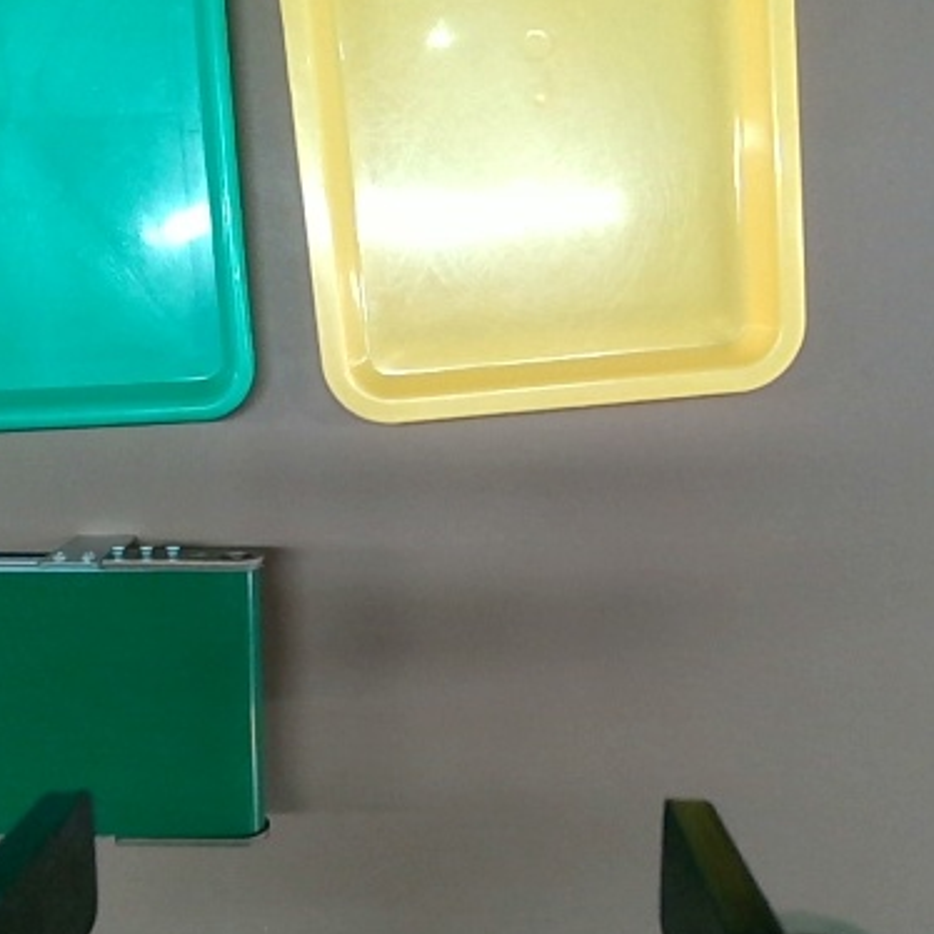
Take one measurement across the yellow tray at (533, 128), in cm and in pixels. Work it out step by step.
Real size ≈ 26.7 cm
Edges: (299, 147), (801, 131)
Size in the image = √((801 - 299)² + (147 - 131)²) = 502 px
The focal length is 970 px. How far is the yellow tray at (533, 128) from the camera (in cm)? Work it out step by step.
Depth = focal length · real size / size in the image = 970 · 26.7 / 502 = 51.6 cm
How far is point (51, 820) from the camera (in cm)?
13.7
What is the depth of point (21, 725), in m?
0.512
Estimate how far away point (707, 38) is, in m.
0.524
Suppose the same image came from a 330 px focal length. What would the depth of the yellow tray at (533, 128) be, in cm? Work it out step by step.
Depth = focal length · real size / size in the image = 330 · 26.7 / 502 = 17.6 cm
